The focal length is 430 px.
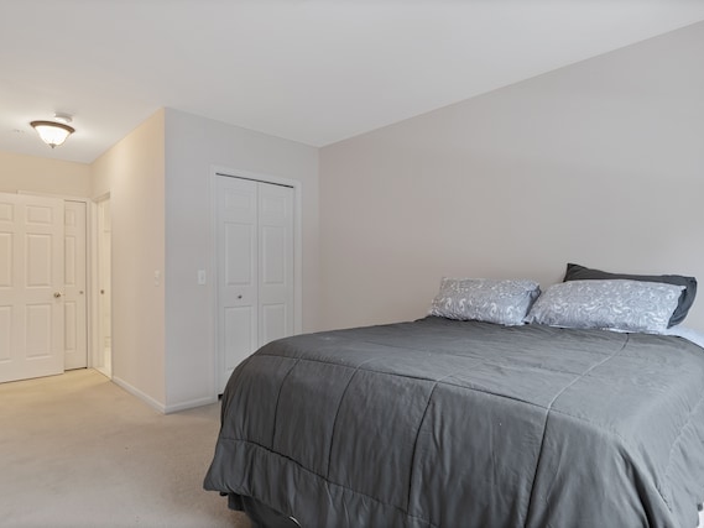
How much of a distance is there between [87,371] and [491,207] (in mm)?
4501

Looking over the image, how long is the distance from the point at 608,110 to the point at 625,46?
0.36 m

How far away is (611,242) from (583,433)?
1.96m

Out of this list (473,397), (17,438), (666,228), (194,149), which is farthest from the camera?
(194,149)

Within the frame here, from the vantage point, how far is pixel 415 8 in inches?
84.9

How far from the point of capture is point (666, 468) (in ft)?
3.44

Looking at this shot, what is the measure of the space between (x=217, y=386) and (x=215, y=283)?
874 mm

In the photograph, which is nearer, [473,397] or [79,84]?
[473,397]

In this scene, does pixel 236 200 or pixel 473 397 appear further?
pixel 236 200

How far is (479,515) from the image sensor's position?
1.07 meters

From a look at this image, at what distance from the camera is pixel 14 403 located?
3.55 meters

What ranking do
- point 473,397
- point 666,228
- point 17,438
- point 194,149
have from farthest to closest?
point 194,149, point 17,438, point 666,228, point 473,397

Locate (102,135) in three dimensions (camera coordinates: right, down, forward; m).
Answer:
(-2.29, -1.18, 3.97)

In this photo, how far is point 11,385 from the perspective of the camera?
415cm

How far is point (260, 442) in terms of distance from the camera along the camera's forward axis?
169cm

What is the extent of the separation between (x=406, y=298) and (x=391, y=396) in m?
2.40

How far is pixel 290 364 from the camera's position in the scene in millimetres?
1714

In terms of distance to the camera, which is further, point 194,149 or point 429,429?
point 194,149

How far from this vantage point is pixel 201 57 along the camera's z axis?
261 cm

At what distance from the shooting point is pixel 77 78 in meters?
2.85

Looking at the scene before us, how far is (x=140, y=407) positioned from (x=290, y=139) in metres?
2.72

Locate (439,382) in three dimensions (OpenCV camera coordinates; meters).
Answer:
(0.26, 0.35, 1.27)

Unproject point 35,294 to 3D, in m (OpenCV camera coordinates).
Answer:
(-3.27, 0.32, 4.47)
